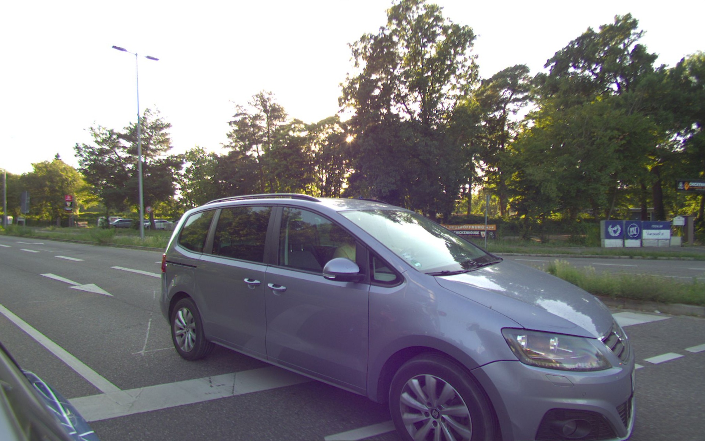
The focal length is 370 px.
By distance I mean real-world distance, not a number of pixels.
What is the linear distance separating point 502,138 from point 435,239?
1795 inches

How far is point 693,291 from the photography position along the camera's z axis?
18.9 feet

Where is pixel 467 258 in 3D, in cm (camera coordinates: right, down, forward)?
(103, 33, 313)

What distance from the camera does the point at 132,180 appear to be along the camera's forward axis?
41117 millimetres

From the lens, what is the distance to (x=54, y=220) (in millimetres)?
70455

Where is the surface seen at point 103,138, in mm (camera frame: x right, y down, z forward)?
(-29623, -9544, 44532)

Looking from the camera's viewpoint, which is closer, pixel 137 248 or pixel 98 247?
pixel 137 248

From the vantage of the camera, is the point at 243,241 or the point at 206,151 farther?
the point at 206,151

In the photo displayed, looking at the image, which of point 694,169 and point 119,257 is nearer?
point 119,257

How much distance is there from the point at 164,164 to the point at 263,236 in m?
49.0

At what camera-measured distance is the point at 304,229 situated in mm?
4149

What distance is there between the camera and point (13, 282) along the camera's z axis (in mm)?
9170

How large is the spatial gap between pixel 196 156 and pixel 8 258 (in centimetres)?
6158

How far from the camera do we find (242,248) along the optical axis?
3360 millimetres

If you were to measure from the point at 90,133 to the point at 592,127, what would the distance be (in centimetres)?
5064

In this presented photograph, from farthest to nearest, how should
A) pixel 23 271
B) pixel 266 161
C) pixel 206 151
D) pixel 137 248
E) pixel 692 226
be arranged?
pixel 206 151
pixel 266 161
pixel 692 226
pixel 137 248
pixel 23 271

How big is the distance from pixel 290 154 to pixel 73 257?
37.3m

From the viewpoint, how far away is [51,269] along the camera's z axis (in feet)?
37.2

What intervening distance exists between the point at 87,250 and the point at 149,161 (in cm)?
3455

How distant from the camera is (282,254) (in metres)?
3.86

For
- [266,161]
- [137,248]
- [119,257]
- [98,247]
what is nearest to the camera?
[119,257]

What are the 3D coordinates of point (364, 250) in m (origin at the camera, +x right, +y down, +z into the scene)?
(0.21, 0.36, 4.43)

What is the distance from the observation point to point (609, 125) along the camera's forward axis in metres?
24.5
